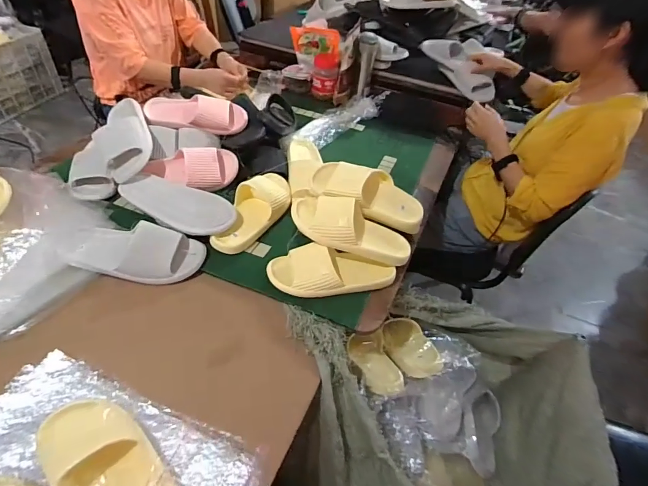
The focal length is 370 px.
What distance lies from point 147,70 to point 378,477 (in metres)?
1.382

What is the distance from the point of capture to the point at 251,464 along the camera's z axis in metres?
0.526

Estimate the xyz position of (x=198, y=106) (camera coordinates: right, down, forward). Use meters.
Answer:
(-0.333, -0.362, 0.993)

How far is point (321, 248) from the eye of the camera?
74.8cm

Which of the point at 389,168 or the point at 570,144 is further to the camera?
the point at 389,168

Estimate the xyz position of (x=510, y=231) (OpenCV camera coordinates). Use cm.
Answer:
(59.3, -3.8, 119.0)

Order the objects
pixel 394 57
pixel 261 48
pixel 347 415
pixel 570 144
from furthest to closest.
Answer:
pixel 261 48
pixel 394 57
pixel 570 144
pixel 347 415

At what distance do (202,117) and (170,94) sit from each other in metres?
0.438

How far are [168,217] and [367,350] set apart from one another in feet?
1.781

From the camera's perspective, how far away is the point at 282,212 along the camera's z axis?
34.96 inches

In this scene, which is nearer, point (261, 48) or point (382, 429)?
point (382, 429)

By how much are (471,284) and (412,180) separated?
399 millimetres

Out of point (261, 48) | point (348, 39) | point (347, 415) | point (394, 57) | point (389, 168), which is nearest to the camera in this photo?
point (347, 415)

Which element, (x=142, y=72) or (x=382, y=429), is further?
(x=142, y=72)

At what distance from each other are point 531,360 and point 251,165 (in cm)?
80.3

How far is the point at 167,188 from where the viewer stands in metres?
0.851

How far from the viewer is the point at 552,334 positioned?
73.5 cm

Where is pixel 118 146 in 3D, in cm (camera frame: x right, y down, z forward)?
(-50.2, -23.5, 91.6)

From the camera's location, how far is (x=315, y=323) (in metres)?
0.690

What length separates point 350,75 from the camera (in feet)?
4.746

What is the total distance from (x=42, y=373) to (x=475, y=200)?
1192mm

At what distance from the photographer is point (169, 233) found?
2.524ft

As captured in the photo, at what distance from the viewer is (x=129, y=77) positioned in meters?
1.269
